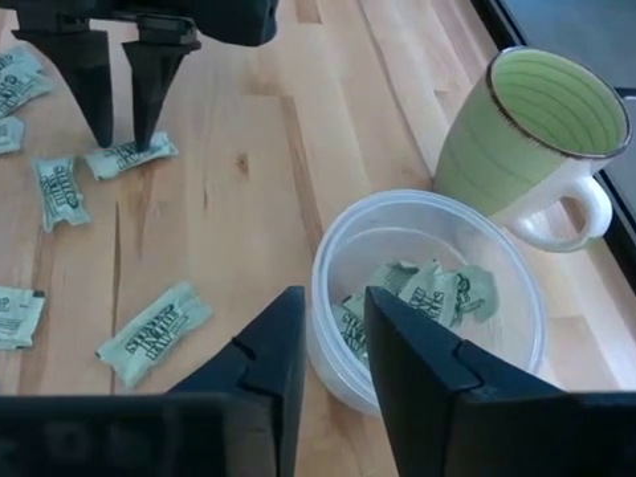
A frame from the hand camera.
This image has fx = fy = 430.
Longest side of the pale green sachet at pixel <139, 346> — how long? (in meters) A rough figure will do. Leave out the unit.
0.06
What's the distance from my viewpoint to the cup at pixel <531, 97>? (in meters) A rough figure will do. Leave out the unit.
0.27
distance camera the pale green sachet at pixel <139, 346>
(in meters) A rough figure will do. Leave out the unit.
0.23
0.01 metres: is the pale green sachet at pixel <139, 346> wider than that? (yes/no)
Yes.
